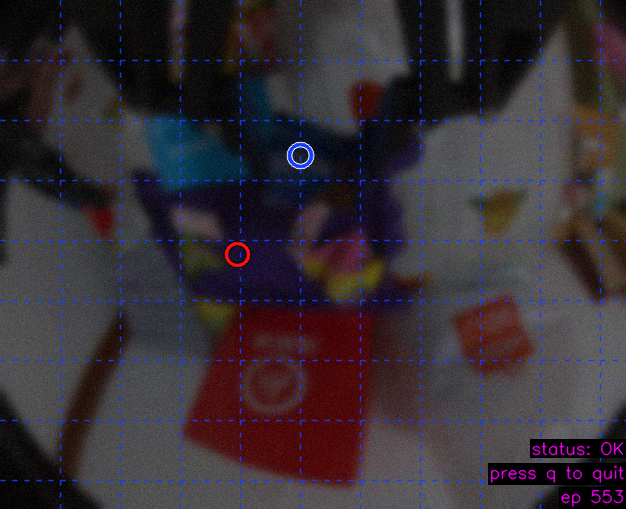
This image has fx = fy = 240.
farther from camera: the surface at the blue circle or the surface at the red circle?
the surface at the red circle

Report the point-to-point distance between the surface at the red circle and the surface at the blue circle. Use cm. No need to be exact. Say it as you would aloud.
twenty-seven centimetres

